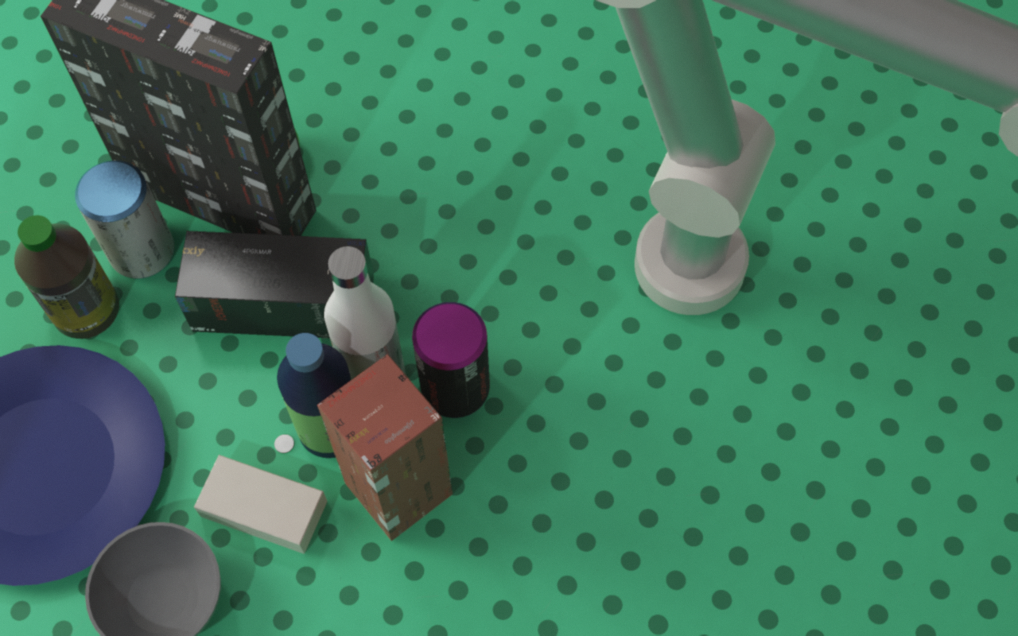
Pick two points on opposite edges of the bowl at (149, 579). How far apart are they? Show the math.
True size: about 11.4 cm
Edges: (87, 579), (220, 579)
Apparent size = 220 - 87 = 133 px
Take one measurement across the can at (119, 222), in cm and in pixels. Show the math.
True size: about 6.4 cm
Edges: (94, 235), (157, 203)
Apparent size = sqrt((157 - 94)^2 + (235 - 203)^2) = 71 px
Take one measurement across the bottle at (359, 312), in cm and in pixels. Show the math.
True size: about 5.8 cm
Edges: (325, 319), (392, 307)
Apparent size = sqrt((392 - 325)^2 + (319 - 307)^2) = 68 px
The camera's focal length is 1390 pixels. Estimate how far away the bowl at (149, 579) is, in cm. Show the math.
Distance = focal length * true size / apparent size = 1390 * 11.4 / 133 = 119.1 cm
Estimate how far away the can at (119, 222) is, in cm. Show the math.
Distance = focal length * true size / apparent size = 1390 * 6.4 / 71 = 125.3 cm
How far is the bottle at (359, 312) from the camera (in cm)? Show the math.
Distance = focal length * true size / apparent size = 1390 * 5.8 / 68 = 118.6 cm
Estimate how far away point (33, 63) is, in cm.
149.5
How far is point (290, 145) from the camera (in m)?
1.283
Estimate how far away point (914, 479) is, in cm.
128.4
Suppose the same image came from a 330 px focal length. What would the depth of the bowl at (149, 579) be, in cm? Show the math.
Distance = focal length * true size / apparent size = 330 * 11.4 / 133 = 28.3 cm
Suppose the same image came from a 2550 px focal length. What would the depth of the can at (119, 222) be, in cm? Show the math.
Distance = focal length * true size / apparent size = 2550 * 6.4 / 71 = 229.9 cm
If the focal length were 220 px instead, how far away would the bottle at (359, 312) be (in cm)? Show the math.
Distance = focal length * true size / apparent size = 220 * 5.8 / 68 = 18.8 cm
